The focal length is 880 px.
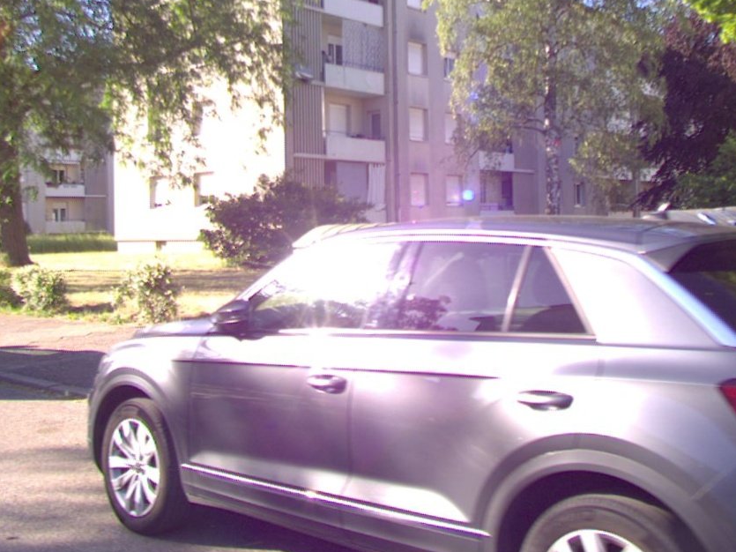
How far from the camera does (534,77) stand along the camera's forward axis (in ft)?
85.9

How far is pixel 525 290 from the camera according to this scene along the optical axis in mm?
3063

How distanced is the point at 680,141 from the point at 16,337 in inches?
1387

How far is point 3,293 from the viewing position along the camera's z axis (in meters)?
15.8

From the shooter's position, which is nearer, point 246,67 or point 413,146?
point 246,67

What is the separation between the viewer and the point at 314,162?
33.1m

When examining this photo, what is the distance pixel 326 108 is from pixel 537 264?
108 ft

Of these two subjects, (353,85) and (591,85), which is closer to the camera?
(591,85)

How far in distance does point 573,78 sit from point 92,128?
14.7m

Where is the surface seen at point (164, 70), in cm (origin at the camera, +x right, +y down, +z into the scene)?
(-503, -497, 2164)

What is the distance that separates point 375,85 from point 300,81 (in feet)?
22.0

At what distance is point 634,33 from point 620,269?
80.3 ft

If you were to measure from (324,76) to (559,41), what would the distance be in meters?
9.65

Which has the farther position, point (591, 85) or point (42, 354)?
point (591, 85)

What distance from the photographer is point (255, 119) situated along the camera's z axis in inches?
1276

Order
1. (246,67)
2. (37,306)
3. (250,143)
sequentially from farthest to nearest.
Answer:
1. (250,143)
2. (246,67)
3. (37,306)

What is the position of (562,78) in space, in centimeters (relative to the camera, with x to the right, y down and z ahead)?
(591, -580, 2619)

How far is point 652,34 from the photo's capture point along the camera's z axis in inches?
999

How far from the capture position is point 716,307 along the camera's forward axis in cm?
260

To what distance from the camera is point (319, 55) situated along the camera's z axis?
3330cm

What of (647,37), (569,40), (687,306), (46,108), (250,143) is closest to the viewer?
(687,306)

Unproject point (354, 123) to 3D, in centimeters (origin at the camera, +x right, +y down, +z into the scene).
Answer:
(-53, -626, 3659)

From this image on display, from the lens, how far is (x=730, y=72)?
4022 centimetres
